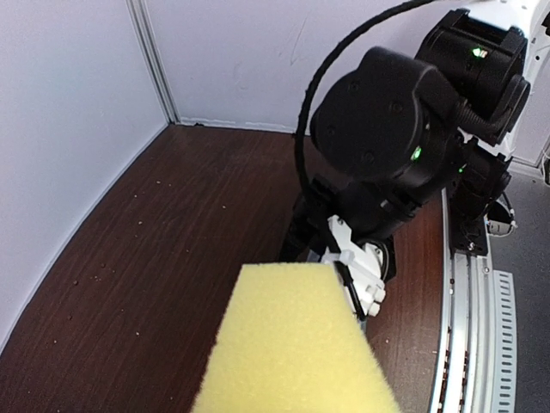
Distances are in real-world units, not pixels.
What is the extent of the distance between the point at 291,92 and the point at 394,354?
1.894 ft

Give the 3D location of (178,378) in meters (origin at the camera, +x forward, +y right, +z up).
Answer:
(0.328, -0.139, -0.217)

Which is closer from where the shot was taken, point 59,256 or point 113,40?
point 59,256

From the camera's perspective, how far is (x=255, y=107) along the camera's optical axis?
702 millimetres

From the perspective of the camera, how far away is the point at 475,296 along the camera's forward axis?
353 mm

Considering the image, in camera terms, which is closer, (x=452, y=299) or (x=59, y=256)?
(x=452, y=299)

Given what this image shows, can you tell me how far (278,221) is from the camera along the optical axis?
1.595ft

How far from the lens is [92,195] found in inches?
22.85

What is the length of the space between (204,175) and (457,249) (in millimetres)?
499

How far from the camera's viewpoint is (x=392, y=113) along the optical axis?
0.121 metres

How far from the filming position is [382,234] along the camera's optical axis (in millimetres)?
216

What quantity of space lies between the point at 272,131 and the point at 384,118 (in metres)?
0.569

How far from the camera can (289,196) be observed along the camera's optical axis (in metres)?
0.522

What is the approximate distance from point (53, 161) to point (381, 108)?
2.075ft

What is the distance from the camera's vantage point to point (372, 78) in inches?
4.95

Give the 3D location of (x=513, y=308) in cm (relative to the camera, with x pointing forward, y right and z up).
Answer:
(32.7, 35.0, -14.1)

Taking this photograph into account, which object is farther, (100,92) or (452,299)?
(100,92)

